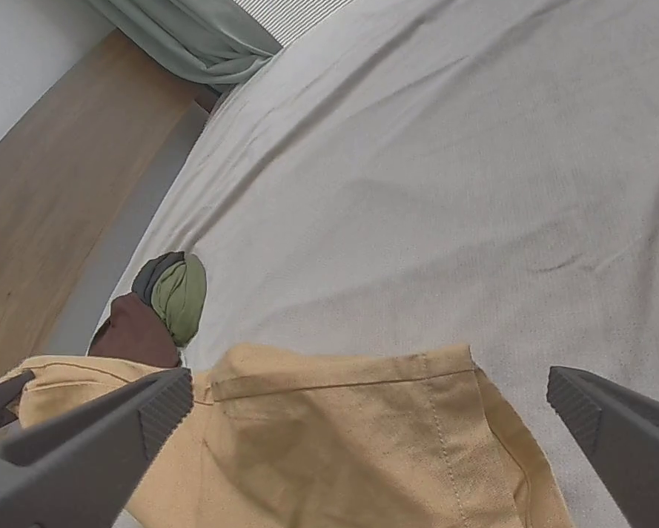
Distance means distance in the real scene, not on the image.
- line length point column 643, row 169 to point column 428, row 144: 21 cm
- line length point column 522, row 375 to point column 299, row 121: 54 cm
- line length point column 247, row 191 to point column 648, row 271: 59 cm
- measured depth of point column 643, row 169: 19 cm
- depth margin point column 247, row 191 over point column 522, row 375: 44 cm
